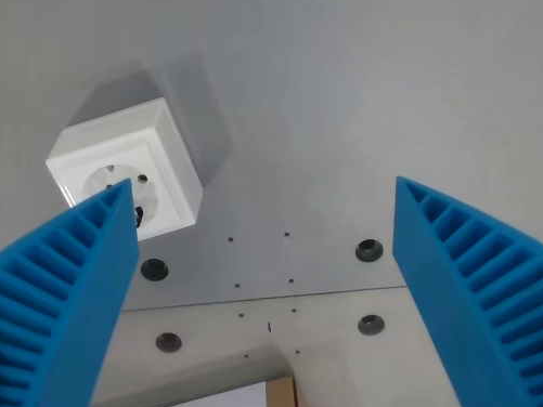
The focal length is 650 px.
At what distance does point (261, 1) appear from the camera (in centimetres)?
35.0

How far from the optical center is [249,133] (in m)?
0.385

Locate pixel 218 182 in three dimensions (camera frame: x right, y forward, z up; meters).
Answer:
(-0.033, 0.400, 0.013)

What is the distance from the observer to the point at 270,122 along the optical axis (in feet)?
1.254

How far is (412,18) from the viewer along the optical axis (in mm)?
357

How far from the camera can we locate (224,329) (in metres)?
0.452

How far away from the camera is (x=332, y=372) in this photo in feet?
1.551

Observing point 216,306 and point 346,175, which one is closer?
point 346,175

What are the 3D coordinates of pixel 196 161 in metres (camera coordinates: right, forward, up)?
(-0.045, 0.392, 0.025)

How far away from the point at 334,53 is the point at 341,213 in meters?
0.103

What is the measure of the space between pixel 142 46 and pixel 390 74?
14.0cm

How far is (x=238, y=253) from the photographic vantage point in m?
0.424

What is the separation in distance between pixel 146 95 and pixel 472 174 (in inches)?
7.91

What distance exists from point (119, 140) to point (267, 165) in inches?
3.79

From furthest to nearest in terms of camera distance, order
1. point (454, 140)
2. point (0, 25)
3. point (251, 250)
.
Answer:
1. point (251, 250)
2. point (454, 140)
3. point (0, 25)

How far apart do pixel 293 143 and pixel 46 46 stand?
148mm

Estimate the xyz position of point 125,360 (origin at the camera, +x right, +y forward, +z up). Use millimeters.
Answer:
(-103, 463, -111)

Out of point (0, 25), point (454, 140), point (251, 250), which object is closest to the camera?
point (0, 25)

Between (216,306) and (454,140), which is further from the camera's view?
(216,306)

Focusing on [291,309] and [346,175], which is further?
[291,309]

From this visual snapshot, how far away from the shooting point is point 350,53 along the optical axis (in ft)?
1.197

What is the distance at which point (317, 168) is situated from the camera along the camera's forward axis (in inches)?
15.63

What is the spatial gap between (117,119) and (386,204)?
17.1 centimetres
